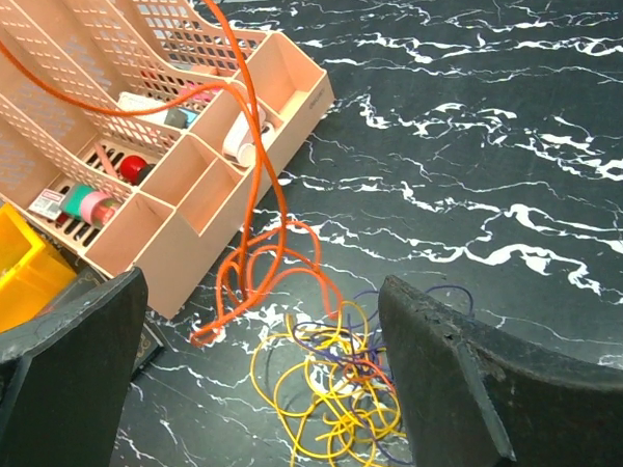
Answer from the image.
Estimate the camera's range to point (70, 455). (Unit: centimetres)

8.9 cm

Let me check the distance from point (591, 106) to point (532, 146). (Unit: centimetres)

6.9 cm

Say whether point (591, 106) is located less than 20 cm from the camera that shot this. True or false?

false

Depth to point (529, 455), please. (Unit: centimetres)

6.8 cm

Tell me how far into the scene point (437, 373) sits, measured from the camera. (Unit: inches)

4.0 in

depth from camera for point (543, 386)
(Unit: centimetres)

6.5 cm

